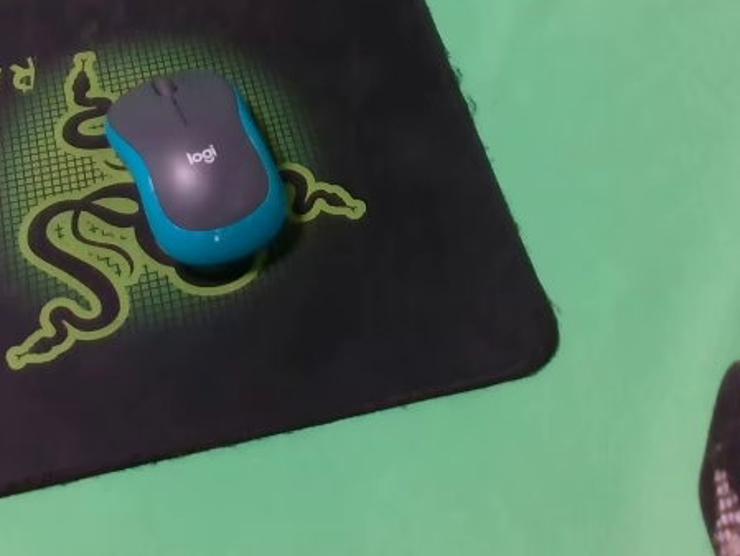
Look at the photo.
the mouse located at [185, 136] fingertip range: 26 cm.
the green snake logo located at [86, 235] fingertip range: 28 cm.
